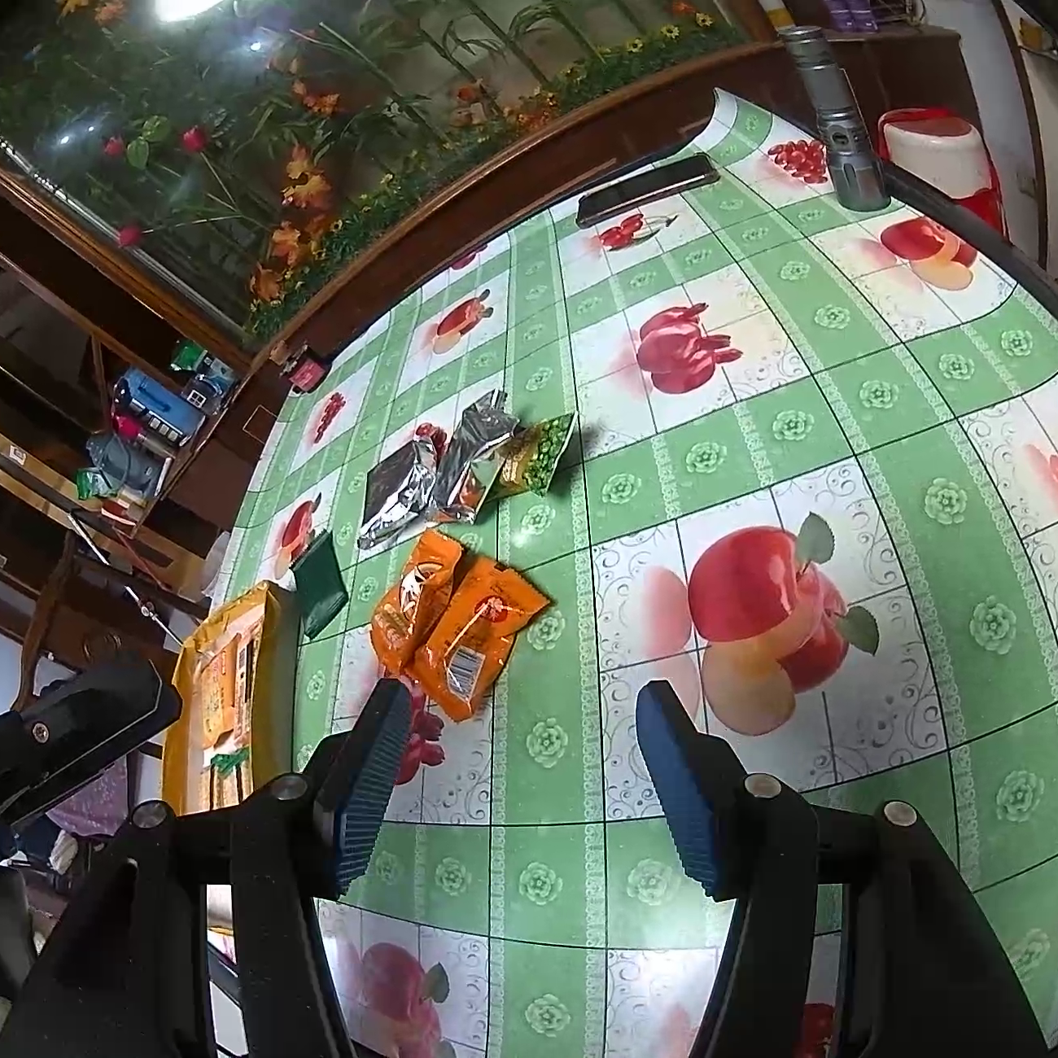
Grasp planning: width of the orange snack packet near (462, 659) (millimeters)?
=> 41 mm.
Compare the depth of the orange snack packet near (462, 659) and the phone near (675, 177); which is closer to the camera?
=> The orange snack packet.
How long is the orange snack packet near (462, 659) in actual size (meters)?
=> 0.081 m.
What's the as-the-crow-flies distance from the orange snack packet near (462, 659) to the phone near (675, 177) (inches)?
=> 19.6 in.
